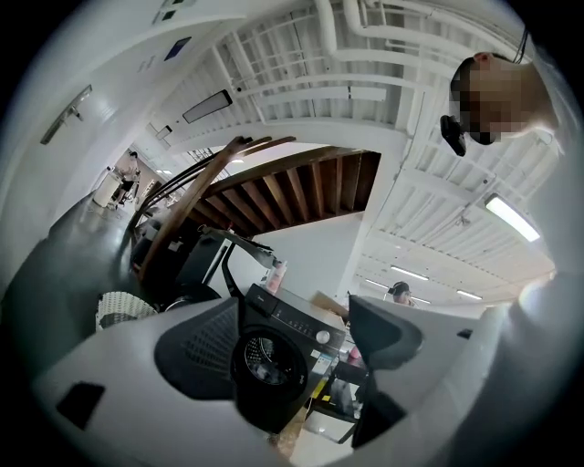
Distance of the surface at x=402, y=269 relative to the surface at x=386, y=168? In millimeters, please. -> about 3230 millimeters
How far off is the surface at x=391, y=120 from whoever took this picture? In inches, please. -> about 36.4 inches
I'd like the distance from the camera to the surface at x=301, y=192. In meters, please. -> about 1.836 meters
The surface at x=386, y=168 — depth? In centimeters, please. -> about 122.0 centimeters
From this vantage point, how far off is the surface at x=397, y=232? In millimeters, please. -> about 2410 millimeters
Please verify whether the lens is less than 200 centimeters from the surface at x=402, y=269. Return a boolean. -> false
